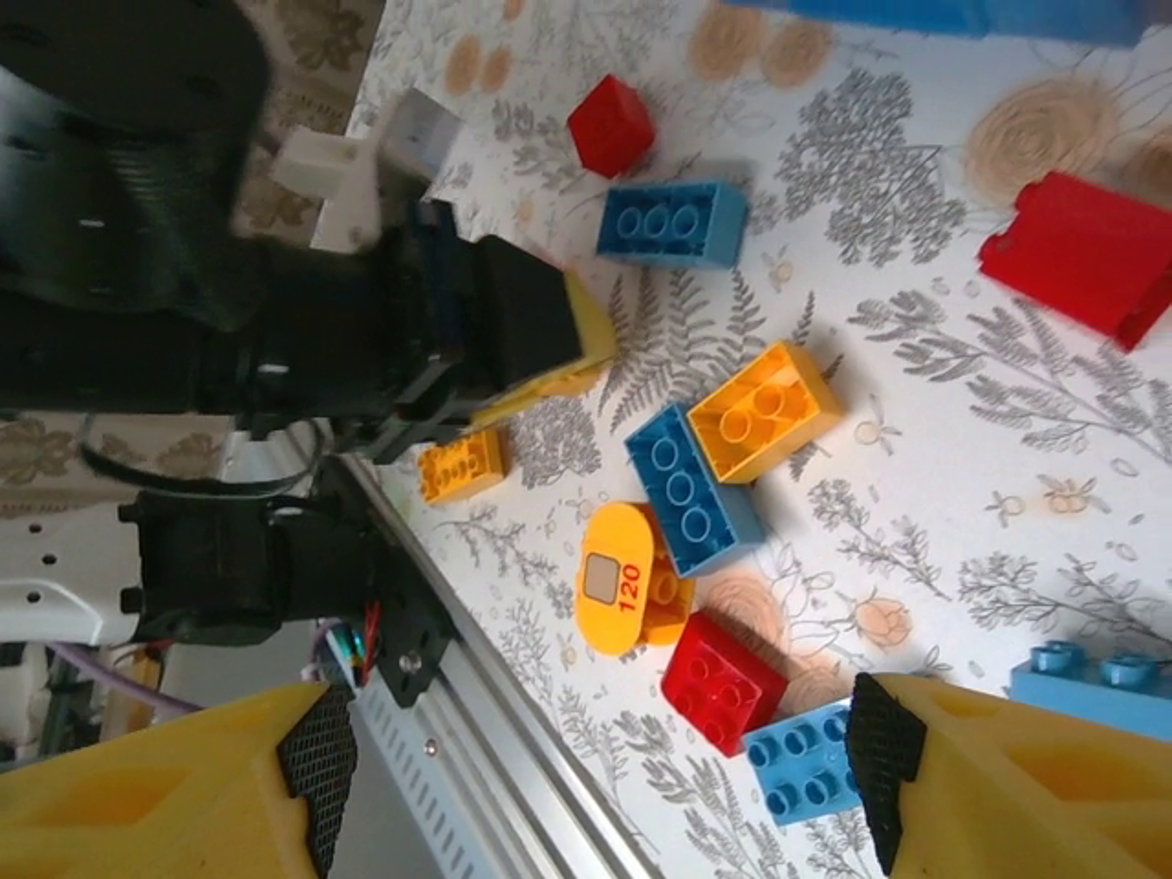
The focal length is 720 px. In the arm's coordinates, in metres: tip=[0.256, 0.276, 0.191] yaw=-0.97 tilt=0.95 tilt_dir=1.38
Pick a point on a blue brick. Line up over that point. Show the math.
Blue brick: pixel (705, 517)
Going straight down, the gripper lands at: (1004, 620)
Offset right in the picture ≈ -0.095 m
Offset up in the picture ≈ 0.037 m
Picture right, in the arm's axes = (cos(yaw), sin(yaw)) = (cos(-0.97), sin(-0.97)) = (0.565, -0.825)
Picture up, in the arm's axes = (-sin(yaw), cos(yaw)) = (0.825, 0.565)
Move = offset right × picture right + offset up × picture up = -0.095 × (0.565, -0.825) + 0.037 × (0.825, 0.565) = (-0.023, 0.099) m
Goal = tip + move = (0.256, 0.276) + (-0.023, 0.099) = (0.233, 0.375) m
Distance to move = √((-0.023)² + 0.099²) = 0.102 m
Lined up before the move (within 0.02 m)? 0.102 ≥ 0.02, so no
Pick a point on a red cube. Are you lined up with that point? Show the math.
Red cube: pixel (612, 129)
Going straight down, the gripper lands at: (1004, 620)
Offset right in the picture ≈ -0.130 m
Offset up in the picture ≈ 0.217 m
Picture right, in the arm's axes = (cos(yaw), sin(yaw)) = (cos(-0.97), sin(-0.97)) = (0.565, -0.825)
Picture up, in the arm's axes = (-sin(yaw), cos(yaw)) = (0.825, 0.565)
Move = offset right × picture right + offset up × picture up = -0.130 × (0.565, -0.825) + 0.217 × (0.825, 0.565) = (0.106, 0.230) m
Goal = tip + move = (0.256, 0.276) + (0.106, 0.230) = (0.362, 0.506) m
Distance to move = √(0.106² + 0.230²) = 0.253 m
Lined up (within 0.02 m)? 0.253 ≥ 0.02, so no
